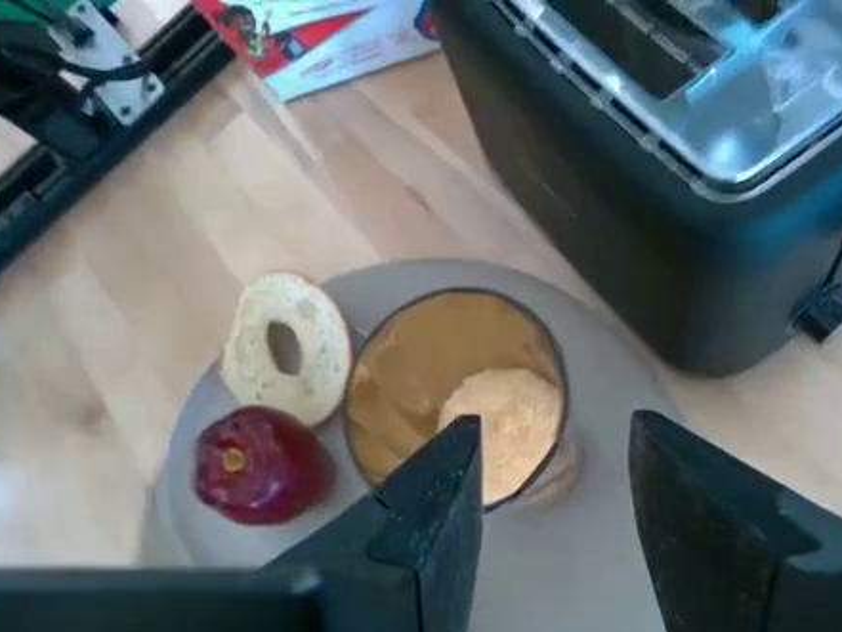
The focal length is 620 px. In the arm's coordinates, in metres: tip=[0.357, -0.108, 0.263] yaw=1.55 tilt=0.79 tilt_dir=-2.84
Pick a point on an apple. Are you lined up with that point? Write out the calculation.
Apple: at (260, 455)
Where the gripper would land if lowered vertically: (656, 542)
Gap right in the image ≈ -0.200 m
Gap up in the image ≈ 0.043 m
Image right, in the arm's axes = (cos(yaw), sin(yaw)) = (cos(1.55), sin(1.55)) = (0.021, 1.000)
Image up, in the arm's axes = (-sin(yaw), cos(yaw)) = (-1.000, 0.021)
Move = gap right * image right + gap up * image up = -0.200 * (0.021, 1.000) + 0.043 * (-1.000, 0.021) = (-0.047, -0.199) m
New position = tip + move = (0.357, -0.108) + (-0.047, -0.199) = (0.310, -0.307) m
Distance to move = sqrt((-0.047)^2 + (-0.199)^2) = 0.204 m
Lined up (within 0.02 m)? 0.204 >= 0.02, so no
